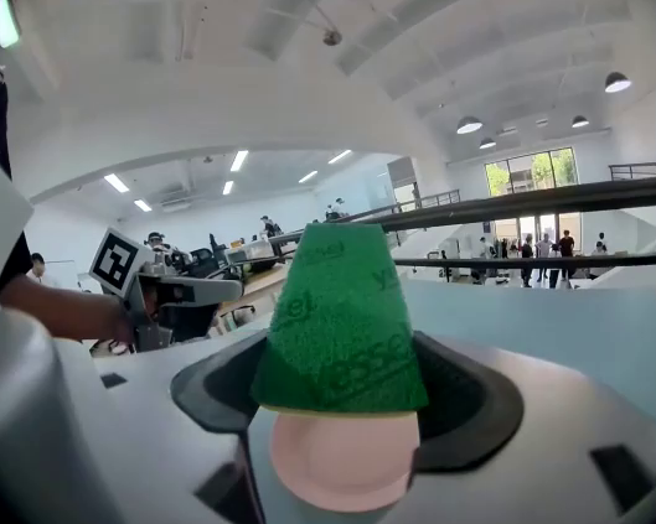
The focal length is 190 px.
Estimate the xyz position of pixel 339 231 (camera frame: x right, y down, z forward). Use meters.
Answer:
(0.007, -0.021, 0.125)

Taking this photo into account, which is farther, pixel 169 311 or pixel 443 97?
pixel 443 97

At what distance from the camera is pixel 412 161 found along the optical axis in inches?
178.52

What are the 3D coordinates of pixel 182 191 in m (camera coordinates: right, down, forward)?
(-4.313, -1.968, 4.540)

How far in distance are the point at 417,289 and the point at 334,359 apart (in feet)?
2.11

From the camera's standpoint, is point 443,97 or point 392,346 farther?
point 443,97

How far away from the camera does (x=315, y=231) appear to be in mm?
126

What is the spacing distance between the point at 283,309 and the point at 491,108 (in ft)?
22.01

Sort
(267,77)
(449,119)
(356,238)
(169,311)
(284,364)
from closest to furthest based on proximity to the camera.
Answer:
1. (284,364)
2. (356,238)
3. (169,311)
4. (267,77)
5. (449,119)

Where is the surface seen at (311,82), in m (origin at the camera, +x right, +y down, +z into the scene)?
(-0.304, -2.858, 2.220)

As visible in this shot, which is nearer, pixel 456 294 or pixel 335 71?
pixel 456 294

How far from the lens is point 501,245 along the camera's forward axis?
5027 millimetres

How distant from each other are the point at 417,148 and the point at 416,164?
1.527 feet

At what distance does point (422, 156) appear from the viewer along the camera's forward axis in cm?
455.4

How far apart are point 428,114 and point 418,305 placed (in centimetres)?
592.3

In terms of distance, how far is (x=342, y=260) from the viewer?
0.366ft

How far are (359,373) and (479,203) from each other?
69.8 cm

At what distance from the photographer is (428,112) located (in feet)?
12.28

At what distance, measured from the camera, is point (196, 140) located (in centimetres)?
154.7

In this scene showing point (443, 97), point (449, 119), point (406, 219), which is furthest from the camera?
point (449, 119)

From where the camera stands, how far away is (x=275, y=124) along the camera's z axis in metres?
2.05

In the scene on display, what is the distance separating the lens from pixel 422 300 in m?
0.56

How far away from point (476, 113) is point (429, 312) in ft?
21.03
